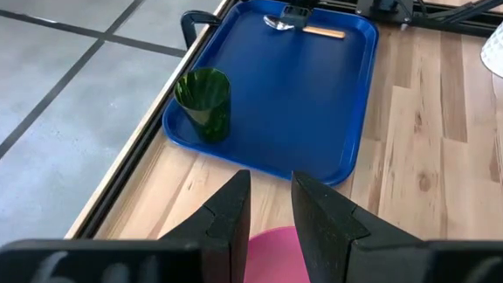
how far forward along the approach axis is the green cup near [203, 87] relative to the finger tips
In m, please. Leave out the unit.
0.382

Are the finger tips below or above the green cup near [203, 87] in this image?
below

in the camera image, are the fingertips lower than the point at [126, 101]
yes

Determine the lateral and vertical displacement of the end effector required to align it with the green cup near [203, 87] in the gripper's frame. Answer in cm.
left by 8.9; down by 3.4

